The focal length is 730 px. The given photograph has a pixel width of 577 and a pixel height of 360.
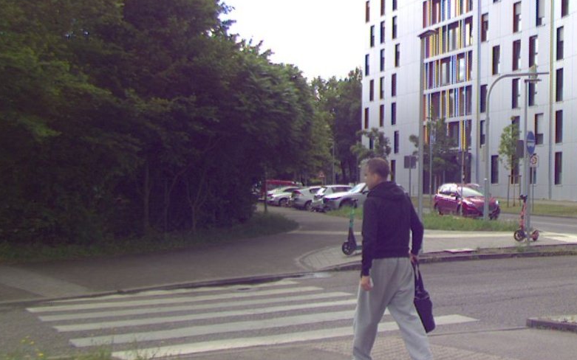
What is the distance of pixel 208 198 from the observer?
76.3 ft

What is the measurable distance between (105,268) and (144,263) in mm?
1040

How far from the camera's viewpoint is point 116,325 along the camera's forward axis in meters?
8.92

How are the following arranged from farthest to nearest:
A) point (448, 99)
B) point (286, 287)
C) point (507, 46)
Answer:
point (448, 99) → point (507, 46) → point (286, 287)

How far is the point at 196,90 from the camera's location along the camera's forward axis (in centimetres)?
1966

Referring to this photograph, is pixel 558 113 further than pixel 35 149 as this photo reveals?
Yes

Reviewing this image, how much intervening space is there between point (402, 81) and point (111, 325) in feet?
213

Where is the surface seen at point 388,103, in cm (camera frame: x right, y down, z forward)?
(1025, -753, 7464)

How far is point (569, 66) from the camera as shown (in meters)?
47.3

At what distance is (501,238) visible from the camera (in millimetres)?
19532

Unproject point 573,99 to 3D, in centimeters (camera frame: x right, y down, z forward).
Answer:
(1895, -523, 4664)

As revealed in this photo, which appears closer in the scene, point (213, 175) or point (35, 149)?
point (35, 149)

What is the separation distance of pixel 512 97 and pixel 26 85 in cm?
4570

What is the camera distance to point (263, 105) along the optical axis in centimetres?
1949

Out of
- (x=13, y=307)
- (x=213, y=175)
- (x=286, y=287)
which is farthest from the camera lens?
(x=213, y=175)

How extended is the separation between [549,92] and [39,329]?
47.1 m

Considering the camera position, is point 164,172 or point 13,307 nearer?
point 13,307

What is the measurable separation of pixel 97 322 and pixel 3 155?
30.2 ft

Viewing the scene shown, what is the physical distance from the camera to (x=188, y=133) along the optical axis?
21458mm

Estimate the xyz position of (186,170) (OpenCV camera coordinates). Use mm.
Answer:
(-2884, -265, 22274)

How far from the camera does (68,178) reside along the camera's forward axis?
61.0 ft

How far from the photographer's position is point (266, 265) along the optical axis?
15413 mm

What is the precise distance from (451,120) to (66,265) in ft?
172
